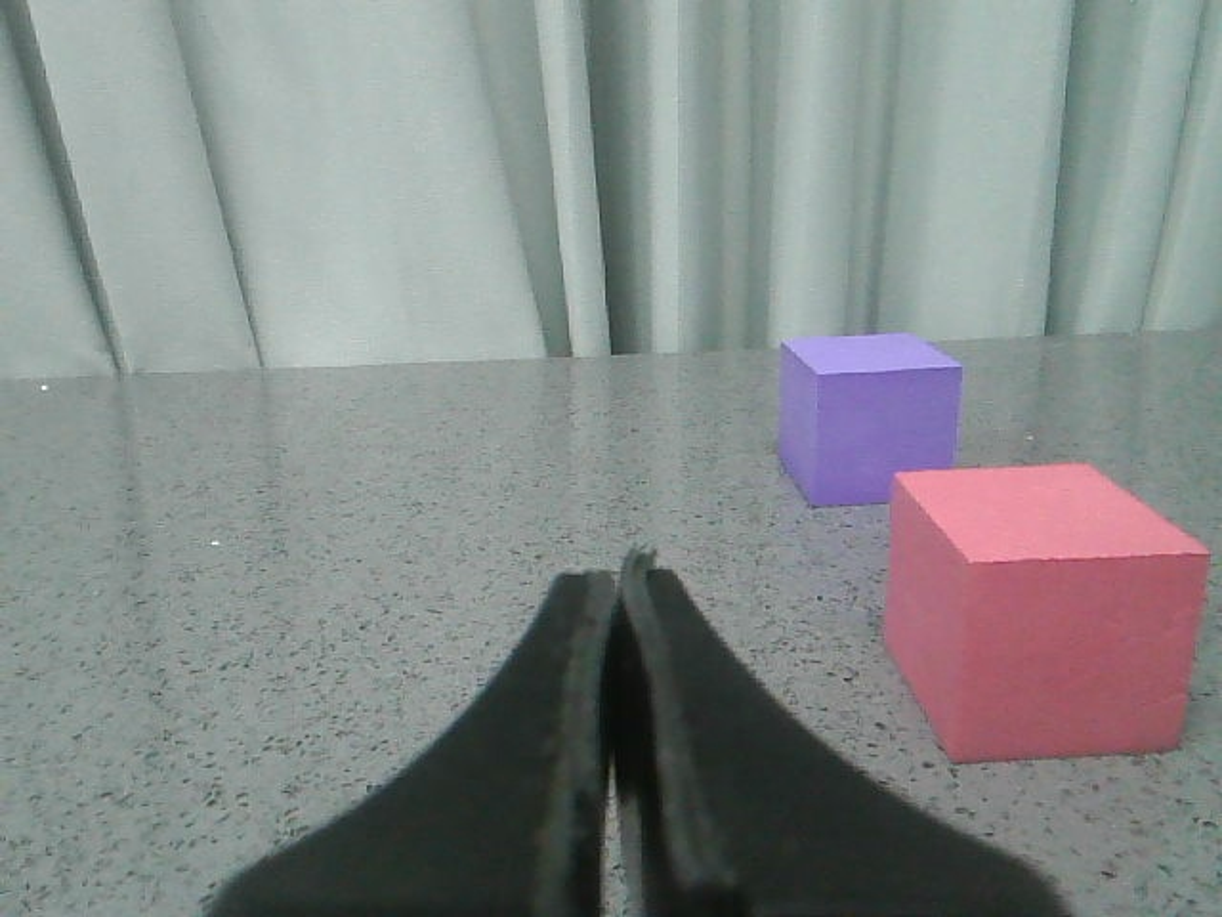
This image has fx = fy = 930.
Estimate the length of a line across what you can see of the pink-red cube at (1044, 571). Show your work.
Real span ≈ 8.0 cm
Opposite edges: (1040, 467), (1053, 755)
Apparent span = √((1053 − 1040)² + (755 − 467)²) = 288 px
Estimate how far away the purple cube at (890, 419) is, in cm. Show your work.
Real span ≈ 8.0 cm
Opposite edges: (779, 419), (957, 419)
Apparent span = 957 − 779 = 178 px
Distance = focal length × real span / apparent span = 930 × 8.0 / 178 = 41.8 cm
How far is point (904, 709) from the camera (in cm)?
26.6
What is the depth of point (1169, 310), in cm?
65.6
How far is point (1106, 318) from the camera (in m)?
0.66
